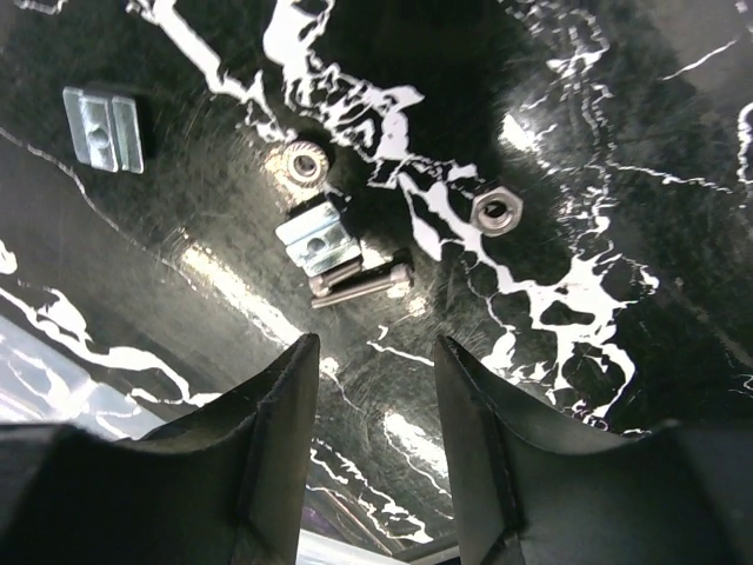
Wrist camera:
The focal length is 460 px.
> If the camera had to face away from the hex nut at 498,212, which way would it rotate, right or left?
Left
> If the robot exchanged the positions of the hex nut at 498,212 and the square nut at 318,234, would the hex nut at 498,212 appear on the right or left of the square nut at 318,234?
Left
